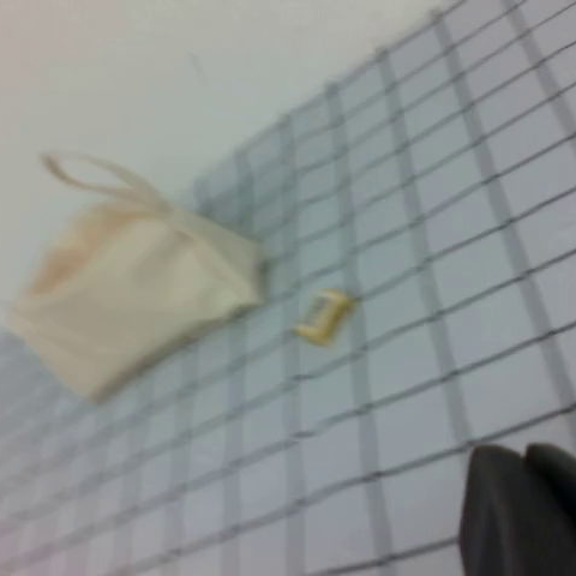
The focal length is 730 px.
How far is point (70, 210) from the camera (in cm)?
70.6
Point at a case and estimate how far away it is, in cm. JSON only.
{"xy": [135, 300], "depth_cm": 48.7}
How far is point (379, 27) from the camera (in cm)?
56.3
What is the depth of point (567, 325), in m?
0.33
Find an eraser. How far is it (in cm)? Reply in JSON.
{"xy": [325, 315], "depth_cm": 44.2}
